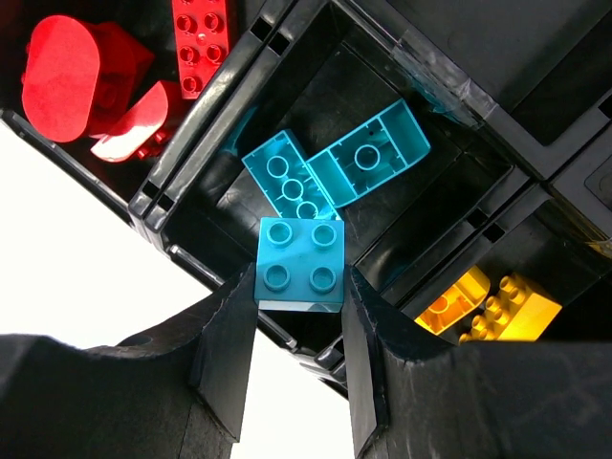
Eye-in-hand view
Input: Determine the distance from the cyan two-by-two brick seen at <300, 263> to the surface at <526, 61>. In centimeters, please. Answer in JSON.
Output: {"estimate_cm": 17.5}
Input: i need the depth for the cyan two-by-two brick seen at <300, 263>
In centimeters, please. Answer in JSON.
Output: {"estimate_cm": 14.1}
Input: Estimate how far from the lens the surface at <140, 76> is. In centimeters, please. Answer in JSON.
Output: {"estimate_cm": 22.5}
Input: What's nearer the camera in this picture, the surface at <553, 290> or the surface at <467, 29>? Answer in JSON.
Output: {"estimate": "surface at <467, 29>"}
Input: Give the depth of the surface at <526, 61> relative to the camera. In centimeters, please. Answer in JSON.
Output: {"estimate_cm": 20.7}
